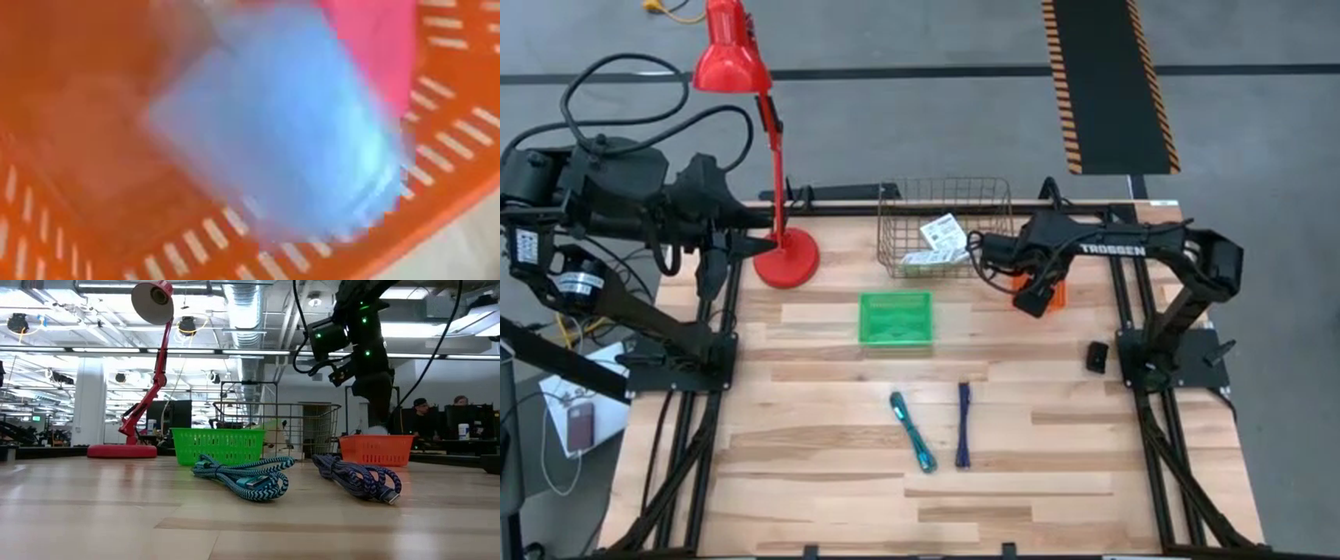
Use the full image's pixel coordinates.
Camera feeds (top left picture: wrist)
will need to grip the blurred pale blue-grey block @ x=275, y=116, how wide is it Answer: approx. 6.4 cm
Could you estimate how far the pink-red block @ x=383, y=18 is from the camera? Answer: approx. 16.5 cm
